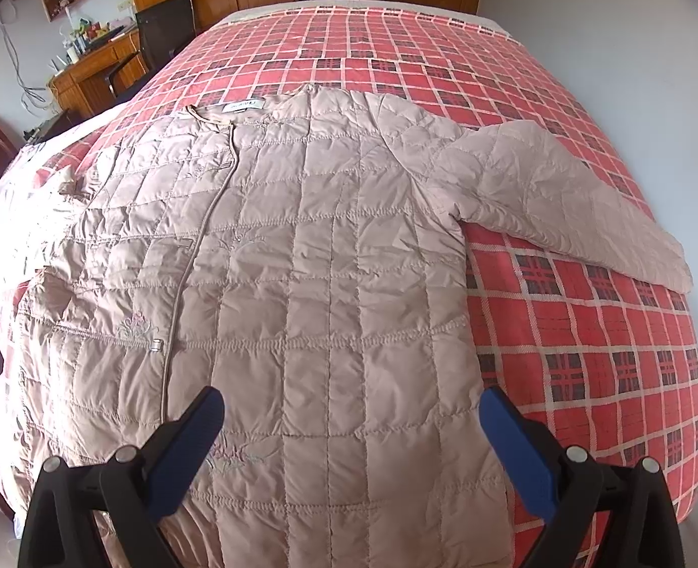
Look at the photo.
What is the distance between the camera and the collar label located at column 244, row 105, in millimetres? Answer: About 351 mm
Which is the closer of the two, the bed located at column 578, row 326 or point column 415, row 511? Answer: Point column 415, row 511
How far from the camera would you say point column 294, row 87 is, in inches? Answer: About 15.2 in
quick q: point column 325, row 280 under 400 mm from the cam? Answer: Yes
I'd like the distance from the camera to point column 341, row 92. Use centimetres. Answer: About 34.8 cm
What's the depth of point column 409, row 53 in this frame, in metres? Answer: About 0.452 m
